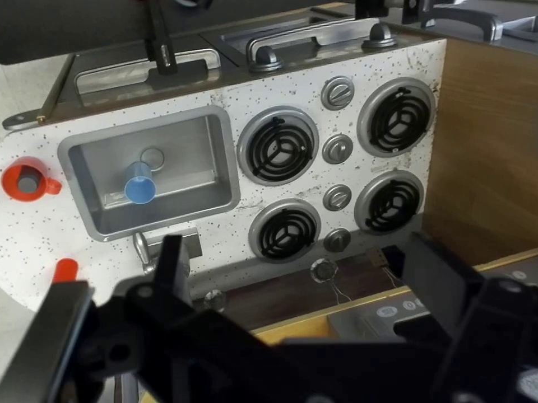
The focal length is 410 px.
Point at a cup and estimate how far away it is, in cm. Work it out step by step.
Location: (26, 182)
Endpoints: (11, 198), (46, 168)
Span in pixels = sqrt((46 - 11)**2 + (198 - 168)**2) = 46 px
Physical span ~ 6.0 cm
Distance from the camera = focal length * physical span / span in pixels = 410 * 6.0 / 46 = 53.5 cm
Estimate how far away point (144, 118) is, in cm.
58.0
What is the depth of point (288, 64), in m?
0.635
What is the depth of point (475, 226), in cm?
67.3
